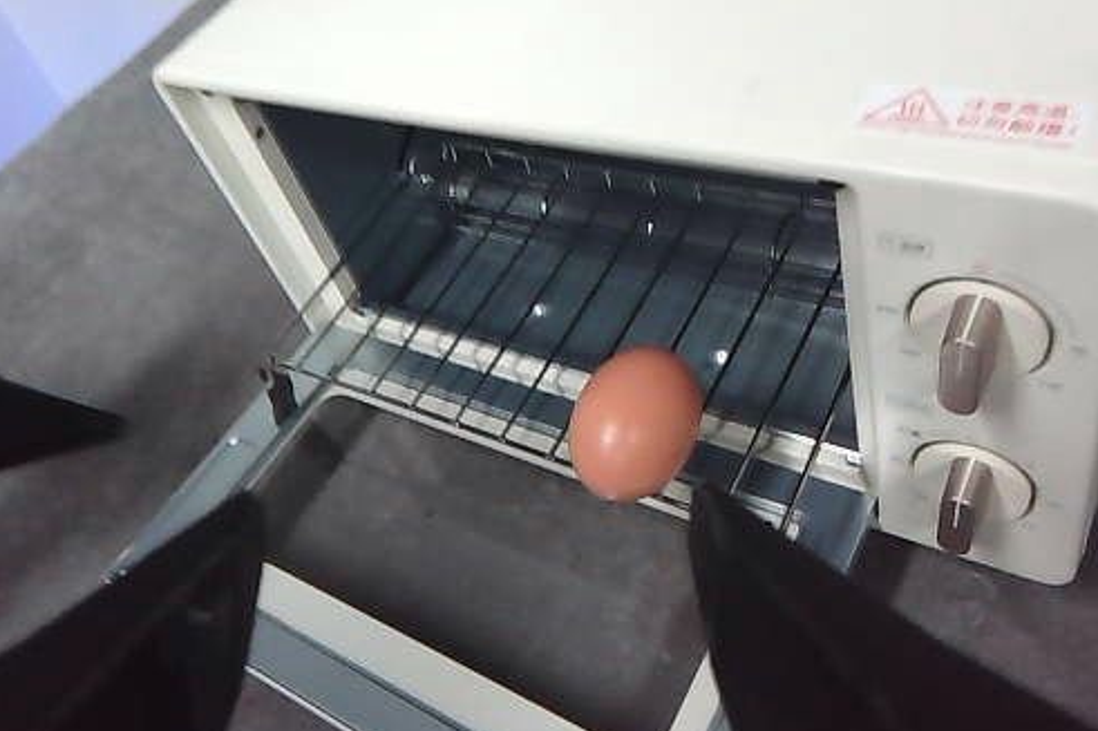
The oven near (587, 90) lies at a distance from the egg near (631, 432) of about 13 centimetres.
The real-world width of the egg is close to 5 centimetres.
